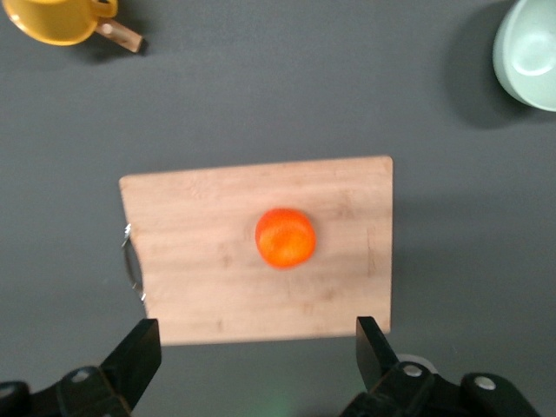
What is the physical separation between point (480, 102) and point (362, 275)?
0.821 feet

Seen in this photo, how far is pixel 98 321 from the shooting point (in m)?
0.474

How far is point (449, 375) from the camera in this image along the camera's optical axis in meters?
0.491

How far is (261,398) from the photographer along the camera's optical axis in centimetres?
50.6

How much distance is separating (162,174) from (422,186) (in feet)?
1.053

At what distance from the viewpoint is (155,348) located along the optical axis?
0.146 metres

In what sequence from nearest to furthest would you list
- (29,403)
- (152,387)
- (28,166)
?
(29,403), (28,166), (152,387)

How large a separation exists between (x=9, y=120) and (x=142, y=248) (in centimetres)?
21.7

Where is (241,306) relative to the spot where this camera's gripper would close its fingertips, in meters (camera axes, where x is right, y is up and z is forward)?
(-0.042, -0.065, 0.291)

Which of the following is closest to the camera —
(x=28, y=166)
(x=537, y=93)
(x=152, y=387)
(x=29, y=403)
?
(x=29, y=403)

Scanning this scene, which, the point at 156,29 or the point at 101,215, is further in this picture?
the point at 101,215

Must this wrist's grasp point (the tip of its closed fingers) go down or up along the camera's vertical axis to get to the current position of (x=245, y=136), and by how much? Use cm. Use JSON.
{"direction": "up", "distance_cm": 15.2}

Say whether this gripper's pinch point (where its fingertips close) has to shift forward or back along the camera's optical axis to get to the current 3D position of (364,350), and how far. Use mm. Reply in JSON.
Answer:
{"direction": "back", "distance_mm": 28}

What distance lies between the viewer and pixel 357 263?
1.422ft

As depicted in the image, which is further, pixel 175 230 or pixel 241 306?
pixel 241 306

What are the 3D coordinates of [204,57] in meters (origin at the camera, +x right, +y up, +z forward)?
(-0.086, 0.175, 0.380)

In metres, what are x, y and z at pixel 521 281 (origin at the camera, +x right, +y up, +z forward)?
(0.325, -0.094, 0.450)

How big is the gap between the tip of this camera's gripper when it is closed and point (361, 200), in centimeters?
28.0

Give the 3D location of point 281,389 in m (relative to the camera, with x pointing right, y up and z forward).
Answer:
(0.002, -0.266, 0.501)

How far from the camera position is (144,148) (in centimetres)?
40.8

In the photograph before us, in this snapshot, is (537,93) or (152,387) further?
(152,387)

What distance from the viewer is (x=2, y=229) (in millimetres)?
439

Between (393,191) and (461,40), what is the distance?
183 mm

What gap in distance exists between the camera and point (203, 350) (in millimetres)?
485

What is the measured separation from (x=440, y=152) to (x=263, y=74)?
0.230 m

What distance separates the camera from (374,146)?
0.404m

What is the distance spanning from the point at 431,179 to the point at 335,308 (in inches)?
8.18
